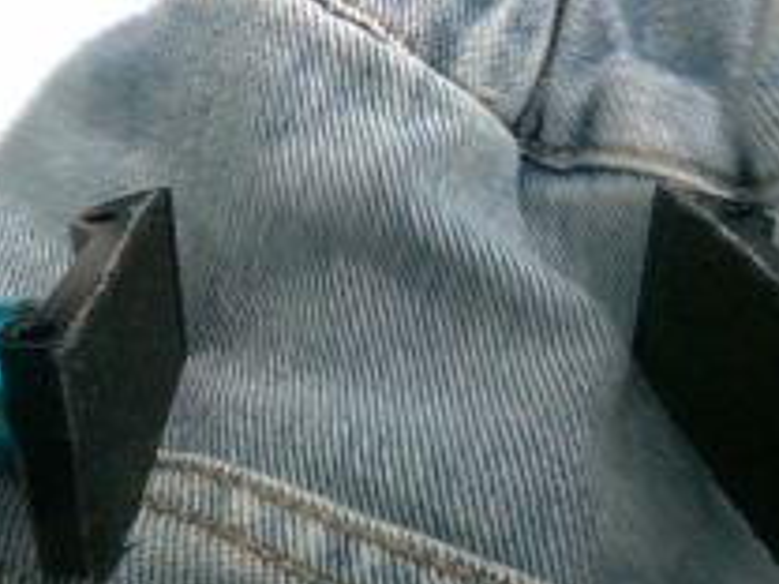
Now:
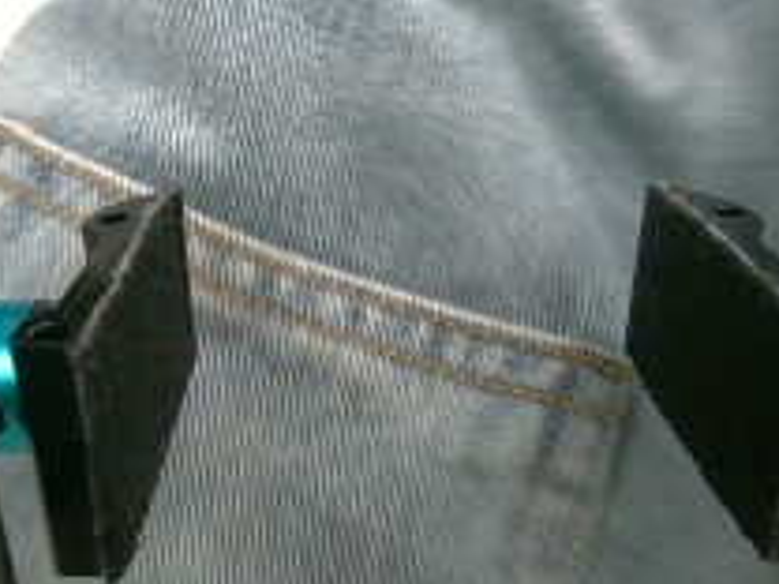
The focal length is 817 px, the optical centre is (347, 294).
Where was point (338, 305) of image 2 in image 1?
[377, 554]
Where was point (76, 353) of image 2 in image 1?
on the gripper
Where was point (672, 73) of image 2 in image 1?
hidden
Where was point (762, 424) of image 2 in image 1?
on the gripper
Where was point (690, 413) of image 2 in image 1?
on the gripper
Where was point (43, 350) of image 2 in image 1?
on the gripper
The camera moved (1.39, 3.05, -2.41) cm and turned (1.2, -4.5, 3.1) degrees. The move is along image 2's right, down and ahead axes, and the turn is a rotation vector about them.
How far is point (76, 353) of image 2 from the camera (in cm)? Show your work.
In image 1: it moves with the camera, so can't triangulate
Depth ~ 6.9 cm
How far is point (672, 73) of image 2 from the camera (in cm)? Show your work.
In image 1: hidden, so can't triangulate
Depth ~ 12.4 cm
